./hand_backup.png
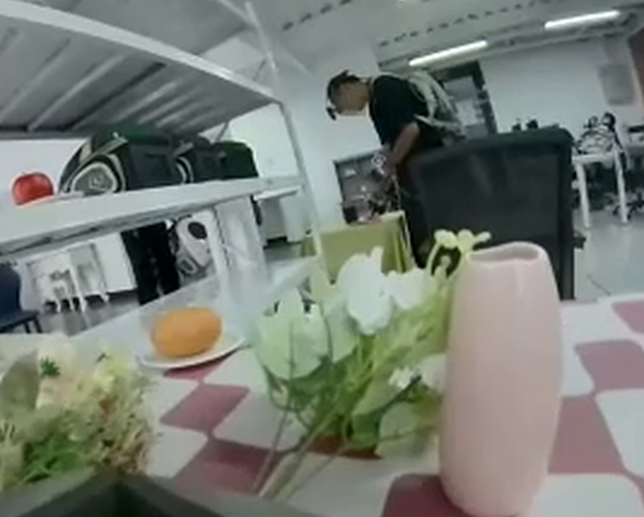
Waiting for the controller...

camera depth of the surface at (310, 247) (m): 2.53
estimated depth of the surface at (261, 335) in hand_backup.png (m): 0.26
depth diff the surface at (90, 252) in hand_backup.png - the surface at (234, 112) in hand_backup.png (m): 1.74
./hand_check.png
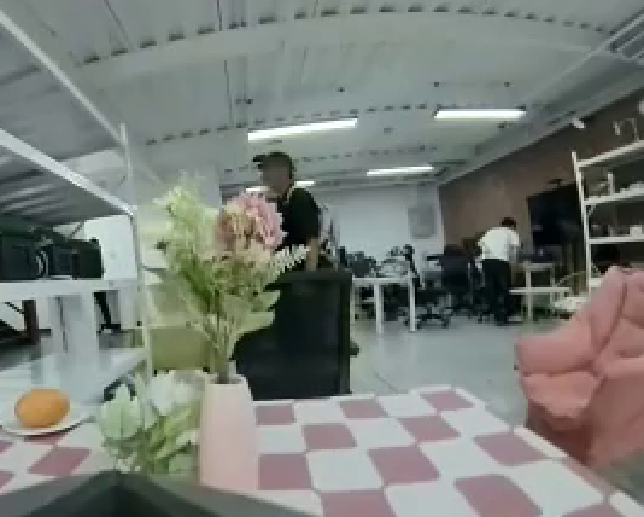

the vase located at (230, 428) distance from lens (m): 0.30
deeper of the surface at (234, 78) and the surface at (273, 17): surface at (234, 78)
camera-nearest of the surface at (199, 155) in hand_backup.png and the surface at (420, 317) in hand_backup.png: surface at (420, 317) in hand_backup.png
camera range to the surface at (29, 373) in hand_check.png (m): 1.23
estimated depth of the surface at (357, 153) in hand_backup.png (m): 5.28
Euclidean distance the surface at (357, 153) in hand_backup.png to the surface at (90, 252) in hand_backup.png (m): 3.74
